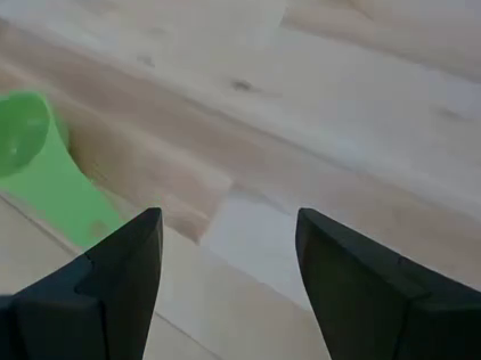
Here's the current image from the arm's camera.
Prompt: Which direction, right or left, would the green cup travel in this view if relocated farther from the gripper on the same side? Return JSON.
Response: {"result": "left"}

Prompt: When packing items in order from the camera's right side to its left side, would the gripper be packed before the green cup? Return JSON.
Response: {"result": "yes"}

